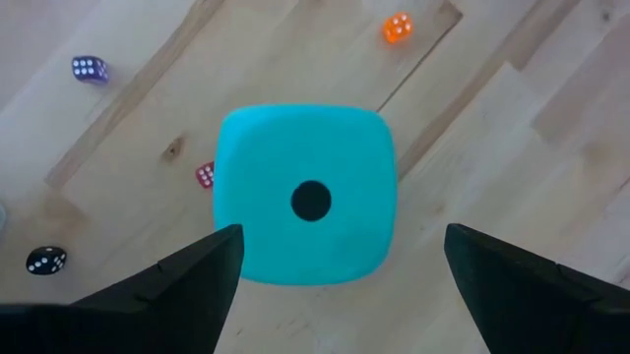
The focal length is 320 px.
What is the Euclidean distance from the gripper fingertips to the teal die at (305, 161) (cm)?
3.9 cm
What's the left/right, up/down, in/out move that gets the jaws onto the orange die at (399, 26) (cm)?
right 4.2 cm, up 7.9 cm and forward 13.1 cm
